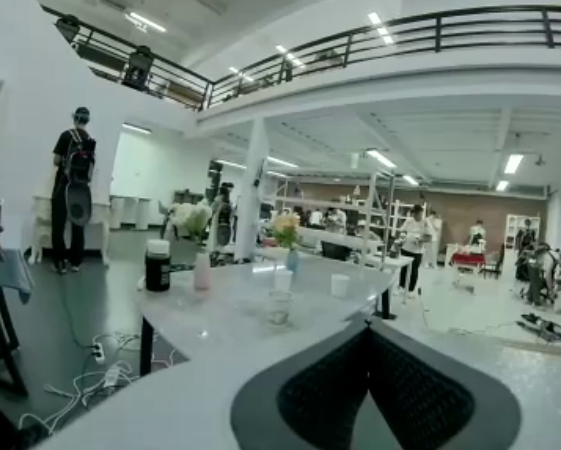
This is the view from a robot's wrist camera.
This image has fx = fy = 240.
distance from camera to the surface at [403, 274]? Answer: Looks like 348.4 centimeters.
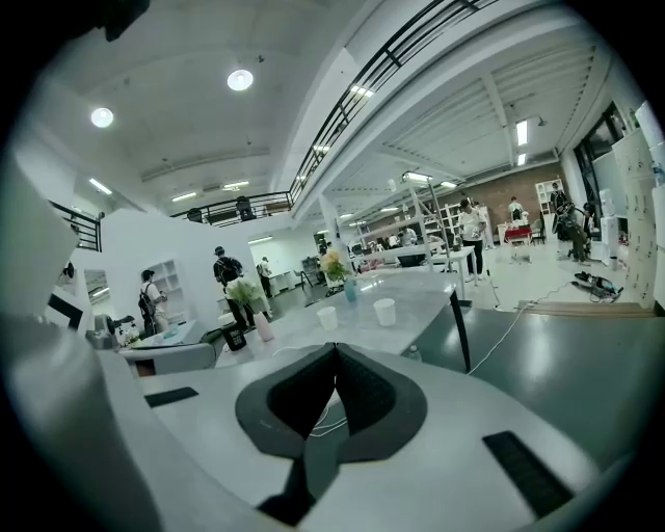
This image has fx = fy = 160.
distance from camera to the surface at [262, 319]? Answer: Looks like 61.2 centimeters.
